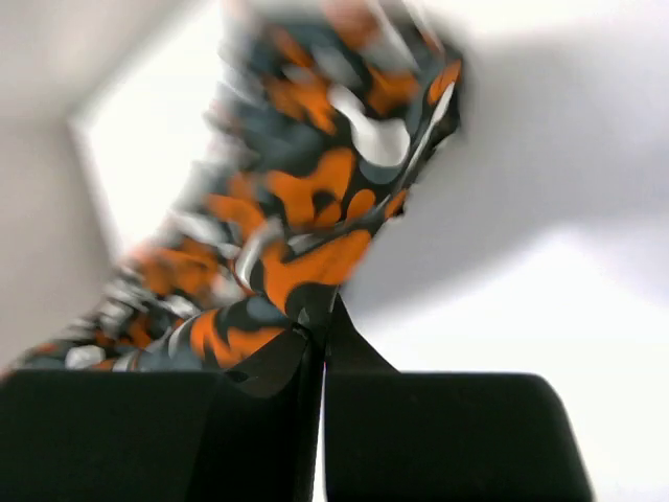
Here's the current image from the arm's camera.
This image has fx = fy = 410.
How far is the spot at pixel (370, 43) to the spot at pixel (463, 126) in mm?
76
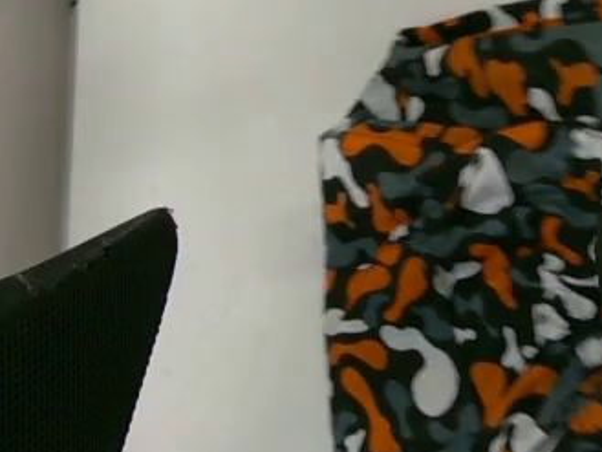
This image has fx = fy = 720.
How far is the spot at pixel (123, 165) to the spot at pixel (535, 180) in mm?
471
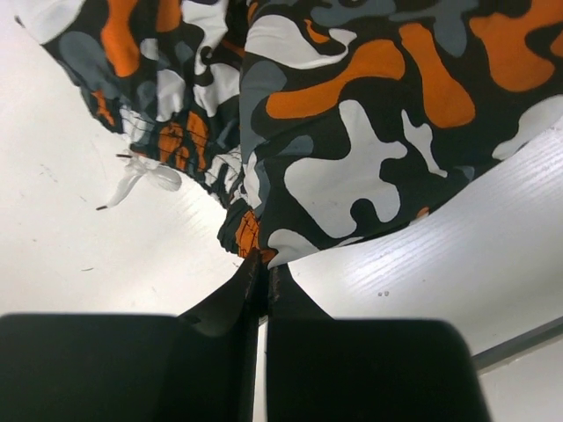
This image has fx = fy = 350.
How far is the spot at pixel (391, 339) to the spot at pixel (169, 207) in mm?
279
